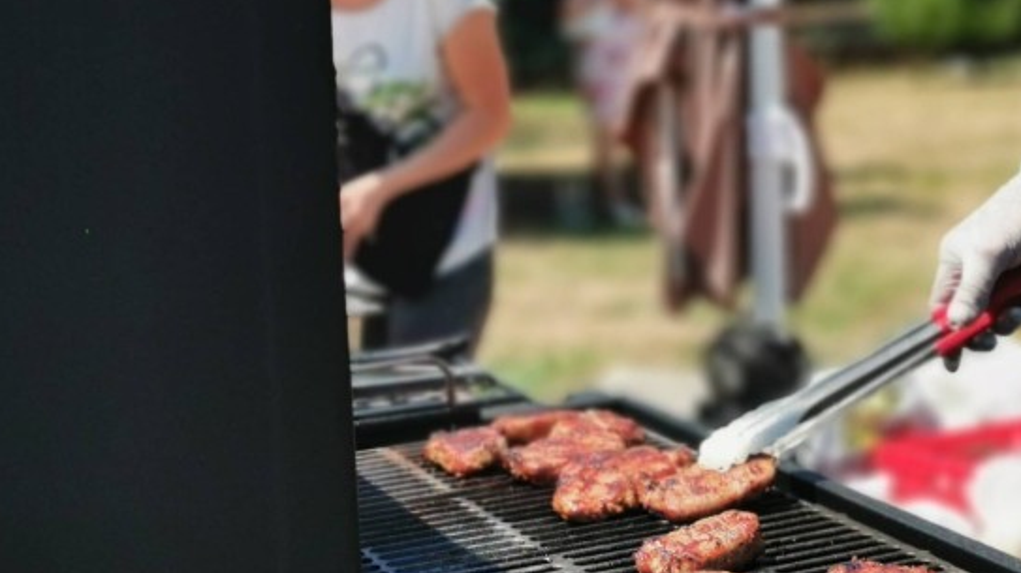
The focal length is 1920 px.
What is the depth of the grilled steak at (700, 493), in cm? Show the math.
Edge pixels: (642, 507), (778, 466)
True size ≈ 16.0 cm
Size in pixels = √((778 − 642)² + (507 − 466)²) = 142 px
Distance = focal length × true size / size in pixels = 1920 × 16.0 / 142 = 216.3 cm
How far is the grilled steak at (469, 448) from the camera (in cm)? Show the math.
Edge pixels: (422, 458), (507, 445)
True size ≈ 11.1 cm
Size in pixels = √((507 − 422)² + (458 − 445)²) = 86 px
Distance = focal length × true size / size in pixels = 1920 × 11.1 / 86 = 247.8 cm
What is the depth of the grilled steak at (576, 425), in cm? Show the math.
Edge pixels: (492, 426), (639, 426)
True size ≈ 19.6 cm
Size in pixels = 639 − 492 = 147 px
Distance = focal length × true size / size in pixels = 1920 × 19.6 / 147 = 256.0 cm
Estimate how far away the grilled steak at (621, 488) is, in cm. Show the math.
Edge pixels: (551, 504), (693, 458)
True size ≈ 17.4 cm
Size in pixels = √((693 − 551)² + (504 − 458)²) = 149 px
Distance = focal length × true size / size in pixels = 1920 × 17.4 / 149 = 224.2 cm
